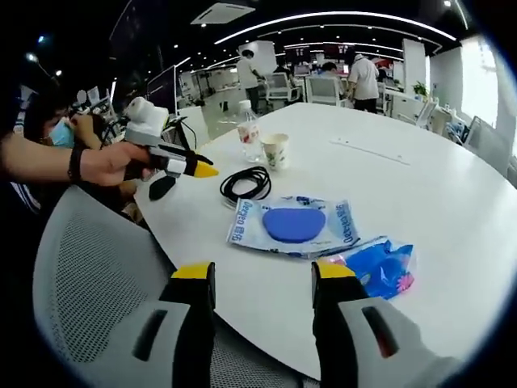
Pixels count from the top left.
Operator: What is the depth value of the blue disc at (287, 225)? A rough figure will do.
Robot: 28 centimeters
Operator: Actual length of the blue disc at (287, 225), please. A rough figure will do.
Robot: 10 centimeters
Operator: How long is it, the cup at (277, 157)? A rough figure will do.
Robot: 10 centimeters
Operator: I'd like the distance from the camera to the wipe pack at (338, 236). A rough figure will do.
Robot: 24 centimeters
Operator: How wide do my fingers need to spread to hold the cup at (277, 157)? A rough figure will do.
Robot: 6 centimeters
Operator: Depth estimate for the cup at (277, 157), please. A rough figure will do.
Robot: 40 centimeters
